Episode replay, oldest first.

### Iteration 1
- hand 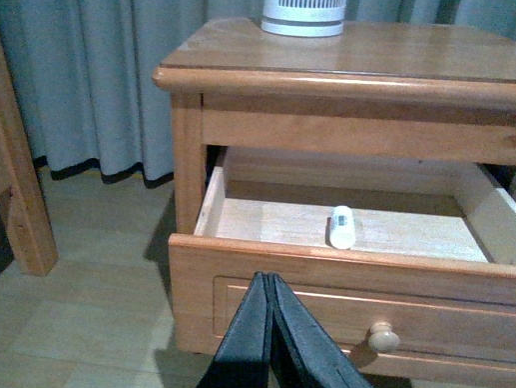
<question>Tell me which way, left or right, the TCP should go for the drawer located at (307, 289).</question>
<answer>It's right for the drawer located at (307, 289).</answer>

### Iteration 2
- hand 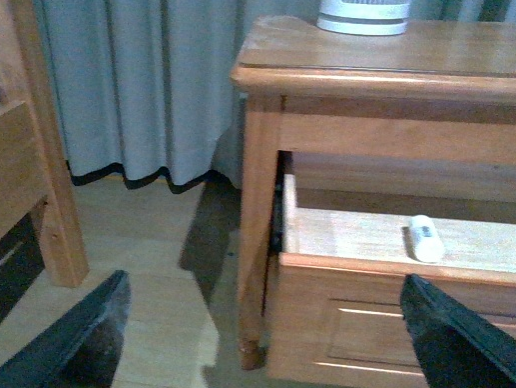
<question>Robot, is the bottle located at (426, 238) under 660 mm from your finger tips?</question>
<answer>yes</answer>
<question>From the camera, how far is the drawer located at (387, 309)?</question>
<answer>334 mm or so.</answer>
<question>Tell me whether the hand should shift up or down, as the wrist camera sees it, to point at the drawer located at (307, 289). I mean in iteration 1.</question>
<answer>In the picture, down.</answer>
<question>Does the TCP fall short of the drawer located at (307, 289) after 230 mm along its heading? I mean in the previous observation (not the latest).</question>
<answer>no</answer>
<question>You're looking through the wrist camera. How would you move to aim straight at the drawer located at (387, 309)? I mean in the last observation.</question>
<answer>126 mm to the right and 174 mm down should do it.</answer>
